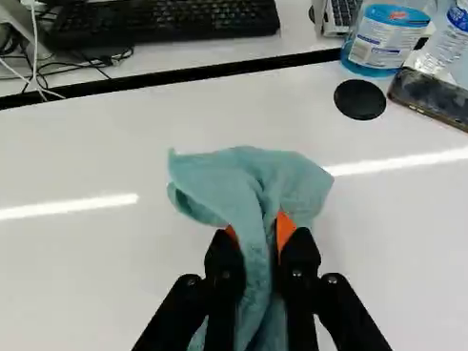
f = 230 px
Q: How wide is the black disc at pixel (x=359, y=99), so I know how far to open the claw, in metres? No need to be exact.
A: 0.09m
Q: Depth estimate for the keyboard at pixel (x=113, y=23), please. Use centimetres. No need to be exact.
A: 42cm
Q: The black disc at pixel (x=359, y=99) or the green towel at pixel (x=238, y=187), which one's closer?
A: the green towel
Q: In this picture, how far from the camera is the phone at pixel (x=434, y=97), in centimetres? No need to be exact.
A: 39cm
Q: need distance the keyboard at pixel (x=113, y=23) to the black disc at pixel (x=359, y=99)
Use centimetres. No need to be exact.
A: 48cm
